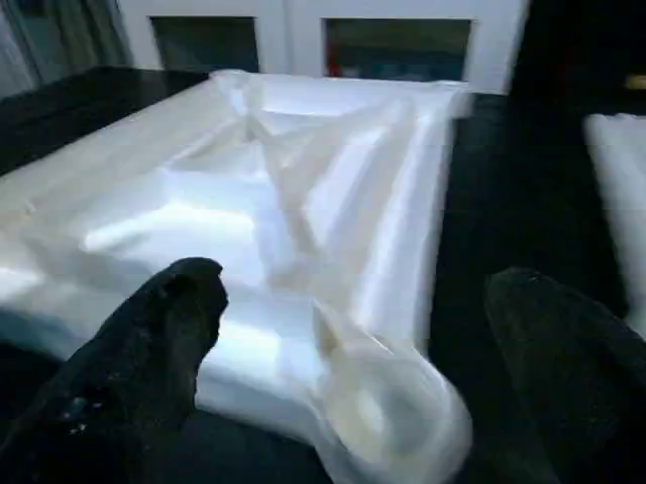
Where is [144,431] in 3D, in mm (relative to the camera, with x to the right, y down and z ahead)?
(-29, 30, 64)

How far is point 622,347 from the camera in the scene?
64 millimetres

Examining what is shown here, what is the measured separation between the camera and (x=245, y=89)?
0.594 m

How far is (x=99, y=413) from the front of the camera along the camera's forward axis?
0.055m

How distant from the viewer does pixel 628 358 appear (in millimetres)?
62

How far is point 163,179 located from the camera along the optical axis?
36.4cm

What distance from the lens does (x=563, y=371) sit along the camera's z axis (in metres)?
0.071

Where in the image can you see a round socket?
[389, 424]

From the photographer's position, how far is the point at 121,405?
0.192 ft

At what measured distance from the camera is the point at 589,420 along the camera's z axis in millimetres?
66

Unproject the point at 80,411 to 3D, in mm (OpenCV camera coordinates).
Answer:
(-33, 23, 54)
